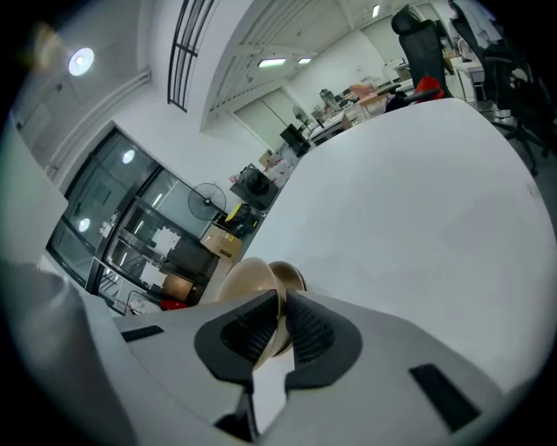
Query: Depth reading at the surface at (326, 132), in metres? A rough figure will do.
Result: 1.7
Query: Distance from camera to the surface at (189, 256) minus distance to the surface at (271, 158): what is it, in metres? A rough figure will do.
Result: -1.0
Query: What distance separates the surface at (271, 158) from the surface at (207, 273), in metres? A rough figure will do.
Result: 3.8
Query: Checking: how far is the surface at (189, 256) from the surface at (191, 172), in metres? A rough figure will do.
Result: 2.1
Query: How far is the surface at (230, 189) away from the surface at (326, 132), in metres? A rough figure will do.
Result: 2.4
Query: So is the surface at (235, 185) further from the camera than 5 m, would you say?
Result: No.
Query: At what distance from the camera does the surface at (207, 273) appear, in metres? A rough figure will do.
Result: 3.2
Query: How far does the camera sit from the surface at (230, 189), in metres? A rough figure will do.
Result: 3.0
